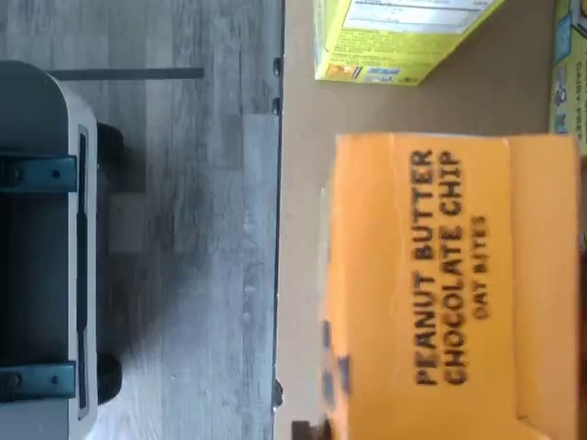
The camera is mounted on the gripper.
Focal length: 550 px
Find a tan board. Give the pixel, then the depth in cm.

(304,182), 26.1 cm

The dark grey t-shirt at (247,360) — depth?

I'd need a view that shows the dark grey t-shirt, and this one doesn't.

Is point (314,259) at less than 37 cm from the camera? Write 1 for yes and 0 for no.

1

